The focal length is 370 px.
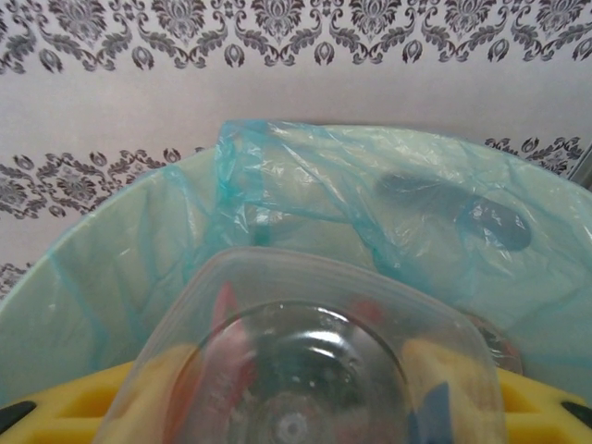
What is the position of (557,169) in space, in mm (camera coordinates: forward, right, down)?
(324, 235, -51)

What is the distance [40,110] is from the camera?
0.847 ft

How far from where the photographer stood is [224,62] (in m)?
0.242

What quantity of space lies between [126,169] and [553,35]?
0.328m

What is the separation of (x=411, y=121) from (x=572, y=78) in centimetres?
11.6

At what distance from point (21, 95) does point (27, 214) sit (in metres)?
0.125

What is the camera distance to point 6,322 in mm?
124

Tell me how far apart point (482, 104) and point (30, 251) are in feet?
1.429

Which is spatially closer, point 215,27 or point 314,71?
point 215,27

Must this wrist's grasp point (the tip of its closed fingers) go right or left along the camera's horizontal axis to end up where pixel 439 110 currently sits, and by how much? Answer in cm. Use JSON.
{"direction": "right", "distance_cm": 10.9}

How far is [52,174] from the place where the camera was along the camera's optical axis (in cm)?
29.9

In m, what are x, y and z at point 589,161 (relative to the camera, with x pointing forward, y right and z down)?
(0.310, 0.253, -0.056)

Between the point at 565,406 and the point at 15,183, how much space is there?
0.378m

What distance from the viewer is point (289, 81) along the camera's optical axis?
25.4 centimetres

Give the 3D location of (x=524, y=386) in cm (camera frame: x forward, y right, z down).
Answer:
(6.9, 4.4, 3.1)

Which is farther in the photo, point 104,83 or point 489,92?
point 489,92

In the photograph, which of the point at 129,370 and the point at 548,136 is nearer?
the point at 129,370

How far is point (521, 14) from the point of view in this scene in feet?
0.750

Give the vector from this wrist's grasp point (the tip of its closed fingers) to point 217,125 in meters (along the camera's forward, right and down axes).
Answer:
(0.183, -0.060, -0.112)

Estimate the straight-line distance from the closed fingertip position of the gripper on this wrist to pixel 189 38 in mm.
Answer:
218

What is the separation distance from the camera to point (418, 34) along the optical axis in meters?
0.235

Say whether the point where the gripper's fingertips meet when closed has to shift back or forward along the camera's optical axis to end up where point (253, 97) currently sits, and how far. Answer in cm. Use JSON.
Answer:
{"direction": "forward", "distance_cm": 16.8}

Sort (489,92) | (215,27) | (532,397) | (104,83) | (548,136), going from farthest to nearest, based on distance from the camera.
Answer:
(548,136), (489,92), (104,83), (215,27), (532,397)

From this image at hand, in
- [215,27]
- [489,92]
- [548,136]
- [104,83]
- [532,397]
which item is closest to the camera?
[532,397]

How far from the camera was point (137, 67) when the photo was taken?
241 mm

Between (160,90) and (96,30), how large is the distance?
4.9 cm

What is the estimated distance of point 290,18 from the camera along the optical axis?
0.225m
